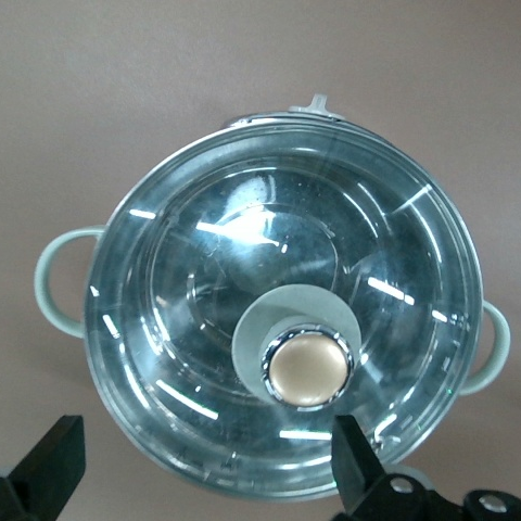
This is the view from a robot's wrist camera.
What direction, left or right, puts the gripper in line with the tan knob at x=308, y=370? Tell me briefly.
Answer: My answer: right.
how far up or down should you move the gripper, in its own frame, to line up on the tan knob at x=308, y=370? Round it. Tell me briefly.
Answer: Looks like 1 cm up.
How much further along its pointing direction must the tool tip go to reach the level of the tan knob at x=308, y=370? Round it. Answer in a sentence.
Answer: The tan knob at x=308, y=370 is 3 cm ahead.
